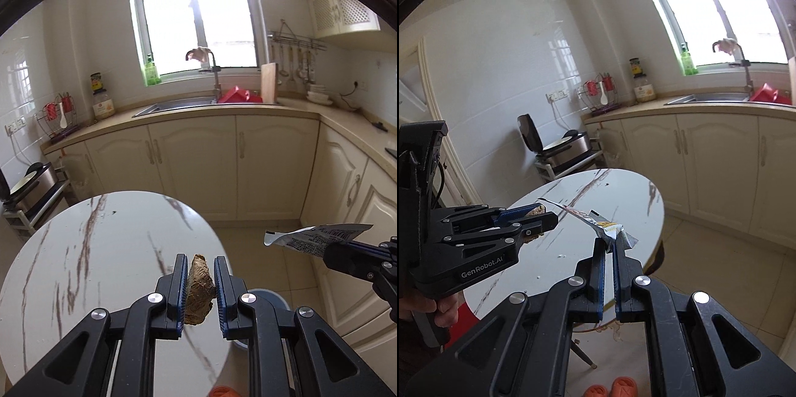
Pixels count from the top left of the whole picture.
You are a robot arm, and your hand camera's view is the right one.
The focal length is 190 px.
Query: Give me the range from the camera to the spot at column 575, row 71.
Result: approximately 52.1 inches
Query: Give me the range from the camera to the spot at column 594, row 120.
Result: approximately 53.8 inches
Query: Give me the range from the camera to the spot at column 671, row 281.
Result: approximately 35.6 inches
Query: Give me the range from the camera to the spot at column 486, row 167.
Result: approximately 46.3 inches
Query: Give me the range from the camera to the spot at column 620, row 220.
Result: approximately 14.7 inches
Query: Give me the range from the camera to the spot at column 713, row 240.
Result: approximately 39.0 inches
